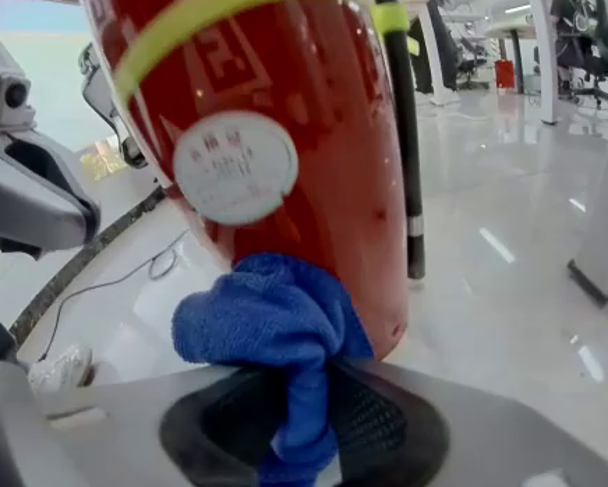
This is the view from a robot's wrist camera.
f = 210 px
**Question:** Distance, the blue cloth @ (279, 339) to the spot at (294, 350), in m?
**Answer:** 0.009 m

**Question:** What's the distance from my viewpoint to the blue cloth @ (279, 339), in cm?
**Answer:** 8.5 cm

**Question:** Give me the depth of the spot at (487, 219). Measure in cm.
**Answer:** 21.2 cm

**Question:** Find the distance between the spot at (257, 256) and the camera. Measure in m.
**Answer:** 0.099 m

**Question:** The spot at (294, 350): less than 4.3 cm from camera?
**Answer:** nope

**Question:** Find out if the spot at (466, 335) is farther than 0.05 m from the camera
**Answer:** yep

